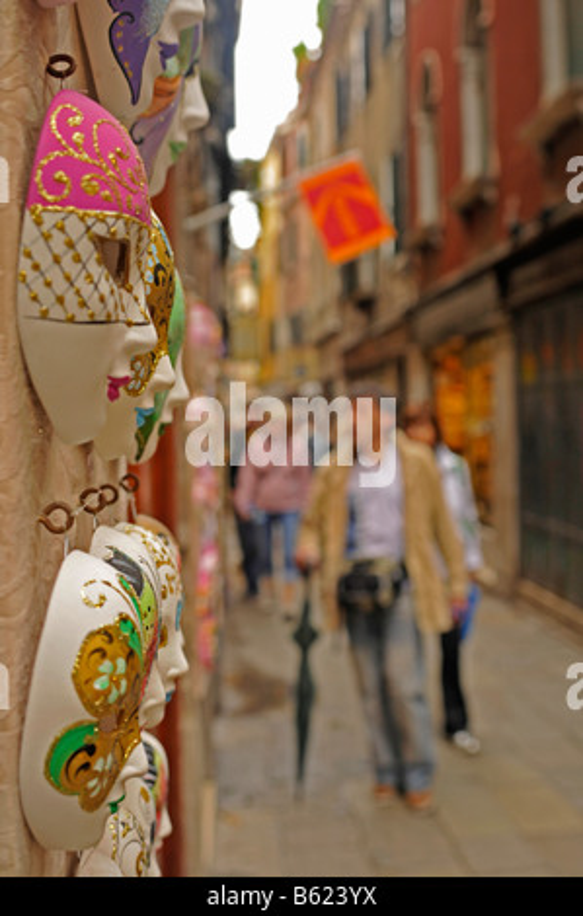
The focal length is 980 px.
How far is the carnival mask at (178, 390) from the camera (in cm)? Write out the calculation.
Edge pixels: (182, 287), (136, 457)
True size: about 20.9 cm
Size in the image = sqrt((182 - 136)^2 + (457 - 287)^2) = 176 px
Depth = focal length * true size / size in the image = 980 * 20.9 / 176 = 116.4 cm
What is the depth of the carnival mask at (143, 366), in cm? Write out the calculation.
Edge pixels: (162, 224), (106, 459)
True size: about 23.7 cm
Size in the image = sqrt((162 - 106)^2 + (459 - 224)^2) = 242 px
Depth = focal length * true size / size in the image = 980 * 23.7 / 242 = 96.0 cm
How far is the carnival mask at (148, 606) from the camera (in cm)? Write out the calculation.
Edge pixels: (105, 526), (160, 722)
True size: about 20.5 cm
Size in the image = sqrt((160 - 105)^2 + (722 - 526)^2) = 204 px
Depth = focal length * true size / size in the image = 980 * 20.5 / 204 = 98.5 cm
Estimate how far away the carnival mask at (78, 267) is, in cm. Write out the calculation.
Edge pixels: (69, 89), (89, 443)
True size: about 28.5 cm
Size in the image = sqrt((89 - 69)^2 + (443 - 89)^2) = 355 px
Depth = focal length * true size / size in the image = 980 * 28.5 / 355 = 78.7 cm
